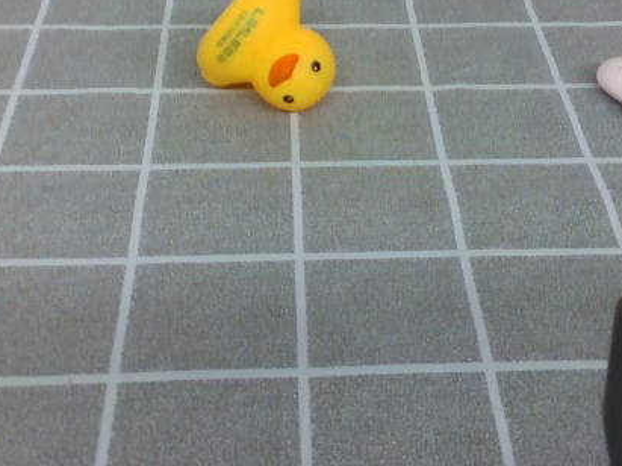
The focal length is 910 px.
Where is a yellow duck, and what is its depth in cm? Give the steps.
Location: (258, 43)
Opposite edges: (228, 8), (328, 92)
Size in the image = √((328 − 228)² + (92 − 8)²) = 131 px
Physical size ≈ 4.3 cm
Distance from the camera = focal length × physical size ÷ size in the image = 910 × 4.3 ÷ 131 = 29.9 cm
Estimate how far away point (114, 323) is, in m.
0.245
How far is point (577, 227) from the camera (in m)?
0.275
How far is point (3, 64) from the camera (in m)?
0.328
